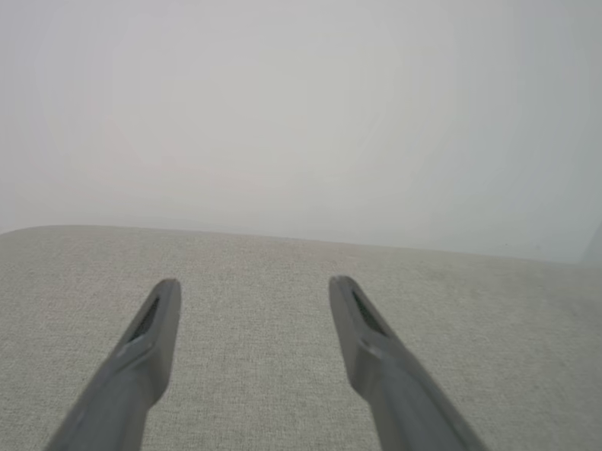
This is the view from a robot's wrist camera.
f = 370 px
At what distance from the camera does the spot at pixel (236, 150) appear? A rough figure will do.
=> Somewhere near 624 millimetres.
At what distance from the camera does the spot at pixel (253, 416) appear? A rough figure will do.
=> Somewhere near 239 millimetres.
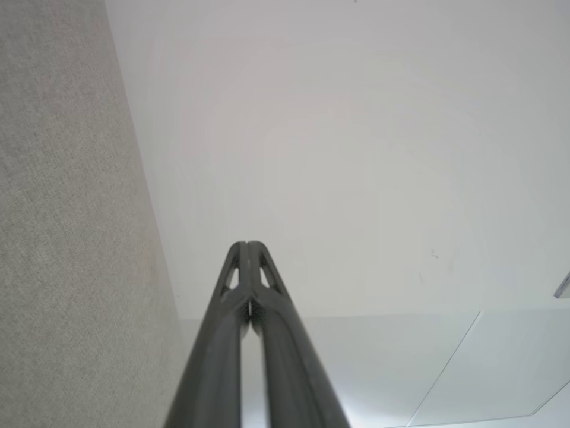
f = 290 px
At what distance from the camera does the spot at pixel (298, 159) appear? A rough figure will do.
=> Somewhere near 569 millimetres.
At what distance from the camera does the spot at pixel (145, 401) appear? A rough figure will do.
=> Somewhere near 333 millimetres.
